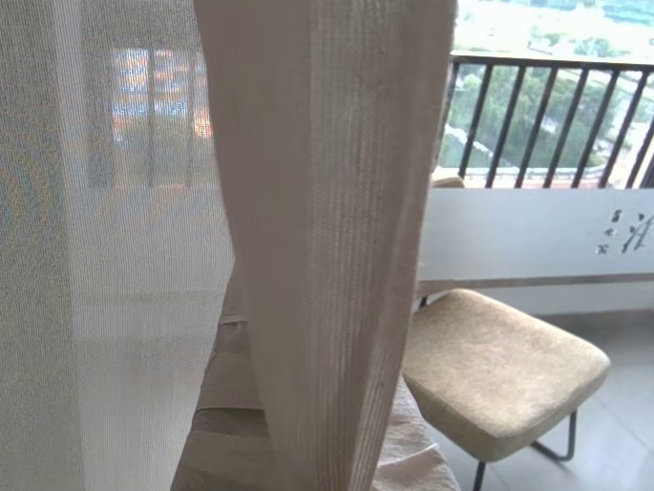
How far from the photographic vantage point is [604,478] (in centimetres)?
197.8

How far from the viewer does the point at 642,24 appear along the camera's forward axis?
2379 mm

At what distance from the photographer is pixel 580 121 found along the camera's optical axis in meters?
2.367

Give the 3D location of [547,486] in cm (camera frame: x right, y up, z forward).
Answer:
(64.9, -72.2, 190.5)

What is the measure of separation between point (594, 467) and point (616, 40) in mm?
1444

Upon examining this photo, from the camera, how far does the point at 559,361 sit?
1.774 metres

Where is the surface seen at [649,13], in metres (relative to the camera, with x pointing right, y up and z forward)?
(1.087, 0.784, 2.369)

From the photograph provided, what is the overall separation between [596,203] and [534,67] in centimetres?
189.5

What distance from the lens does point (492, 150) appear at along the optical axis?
226.9cm

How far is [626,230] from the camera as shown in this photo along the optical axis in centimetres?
51.9

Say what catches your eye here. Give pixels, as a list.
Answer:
- curtains (327, 226)

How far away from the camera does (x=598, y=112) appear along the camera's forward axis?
93.77 inches

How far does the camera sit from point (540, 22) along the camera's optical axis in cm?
221.3
